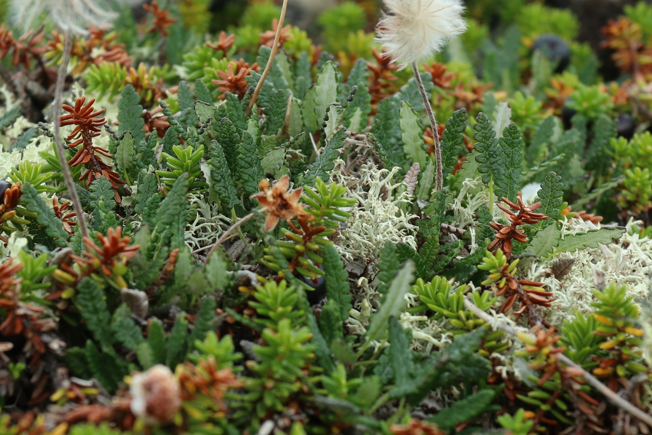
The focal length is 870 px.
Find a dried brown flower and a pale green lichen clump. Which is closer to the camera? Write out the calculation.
Dried brown flower: at (280, 203), depth ≈ 22.7 cm
Pale green lichen clump: at (373, 212), depth ≈ 26.6 cm
Comparison: 22.7 < 26.6
Closer: dried brown flower
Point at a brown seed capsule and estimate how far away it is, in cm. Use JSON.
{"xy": [155, 395], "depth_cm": 18.9}
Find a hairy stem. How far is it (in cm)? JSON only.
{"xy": [59, 134], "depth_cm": 22.3}
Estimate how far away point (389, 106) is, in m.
0.29
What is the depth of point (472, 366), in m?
0.23
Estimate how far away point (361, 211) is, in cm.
26.1
